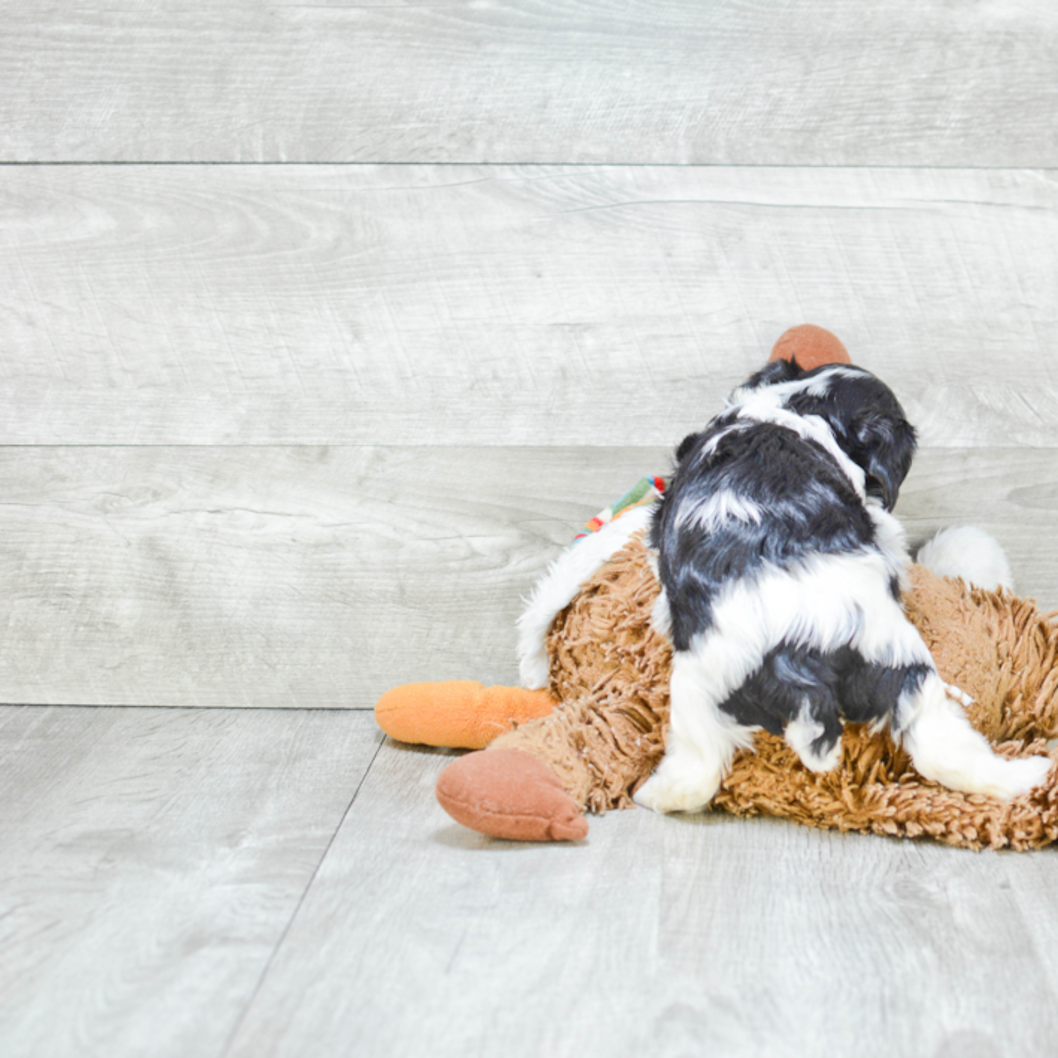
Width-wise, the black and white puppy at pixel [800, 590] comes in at 112 mm.
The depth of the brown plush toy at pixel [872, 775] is 785 mm.
